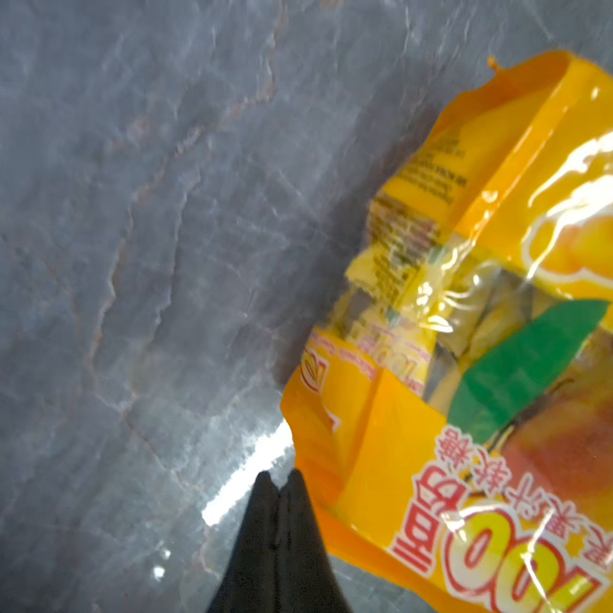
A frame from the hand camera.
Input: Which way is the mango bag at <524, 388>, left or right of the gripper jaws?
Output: Right, judging by the image.
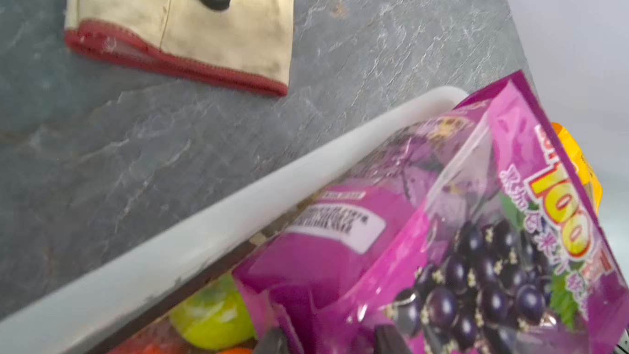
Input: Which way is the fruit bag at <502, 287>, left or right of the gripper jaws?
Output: Right, judging by the image.
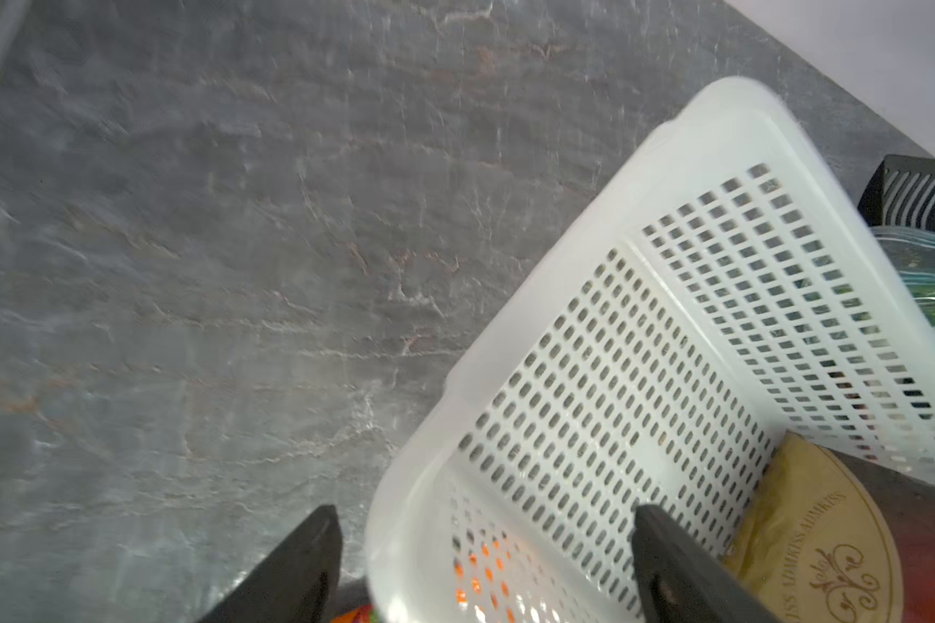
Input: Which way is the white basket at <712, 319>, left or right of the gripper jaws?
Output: Right, judging by the image.
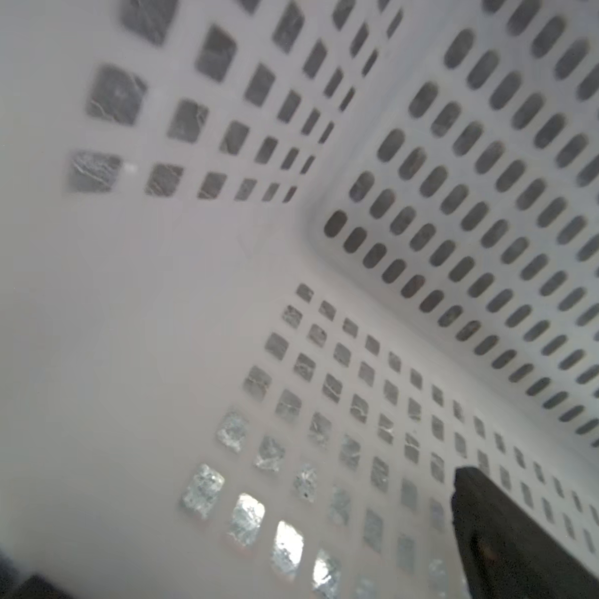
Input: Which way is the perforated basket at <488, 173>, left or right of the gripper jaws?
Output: Right, judging by the image.
